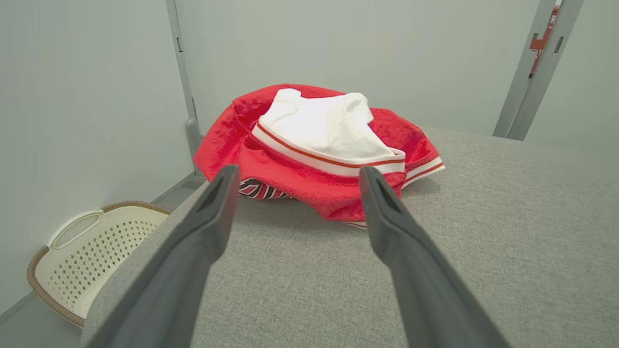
[INFO] the garment seen at (326, 145) camera depth: 27 cm.
[INFO] the basket seen at (90, 251) depth value: 58 cm.
[INFO] the point at (394, 19) z distance from camera: 69 cm.
[INFO] distance the garment seen at (326, 145) to the basket seen at (90, 251): 61 cm.
